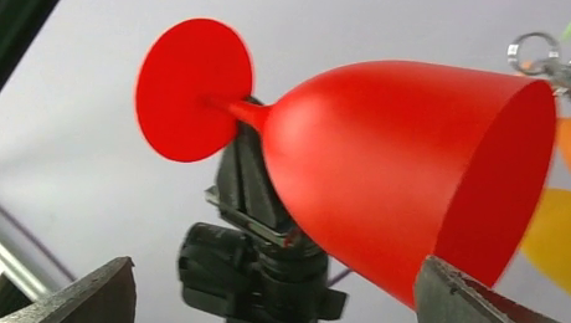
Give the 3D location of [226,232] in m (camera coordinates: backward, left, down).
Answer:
(-0.433, 0.048, 0.059)

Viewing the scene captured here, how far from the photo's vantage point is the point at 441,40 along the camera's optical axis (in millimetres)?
725

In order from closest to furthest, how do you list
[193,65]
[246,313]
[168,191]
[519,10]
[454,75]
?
[454,75]
[193,65]
[246,313]
[519,10]
[168,191]

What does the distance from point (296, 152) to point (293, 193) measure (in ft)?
0.049

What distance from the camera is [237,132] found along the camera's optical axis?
0.308 m

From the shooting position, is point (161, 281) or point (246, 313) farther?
point (161, 281)

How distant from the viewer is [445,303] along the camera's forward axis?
118 millimetres

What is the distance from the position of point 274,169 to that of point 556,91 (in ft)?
1.000

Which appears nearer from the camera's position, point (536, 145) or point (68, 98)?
point (536, 145)

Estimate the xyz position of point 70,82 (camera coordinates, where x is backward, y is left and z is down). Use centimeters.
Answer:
(-83.8, 33.4, -12.1)

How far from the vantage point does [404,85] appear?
0.178 meters

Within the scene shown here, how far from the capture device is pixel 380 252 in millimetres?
163

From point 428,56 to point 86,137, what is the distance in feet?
1.712

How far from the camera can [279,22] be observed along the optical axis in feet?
2.522

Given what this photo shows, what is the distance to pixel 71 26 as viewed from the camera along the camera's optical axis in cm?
83.5

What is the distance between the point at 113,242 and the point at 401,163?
748 millimetres

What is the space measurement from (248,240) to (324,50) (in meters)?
0.407

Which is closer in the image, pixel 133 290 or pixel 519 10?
pixel 133 290

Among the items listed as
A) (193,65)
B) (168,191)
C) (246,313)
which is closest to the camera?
(193,65)

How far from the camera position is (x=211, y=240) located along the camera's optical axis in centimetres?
42.9

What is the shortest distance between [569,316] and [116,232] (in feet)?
2.170

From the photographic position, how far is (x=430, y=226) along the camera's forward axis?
0.148 meters

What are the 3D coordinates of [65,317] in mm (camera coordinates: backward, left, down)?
(-96, 41, 29)
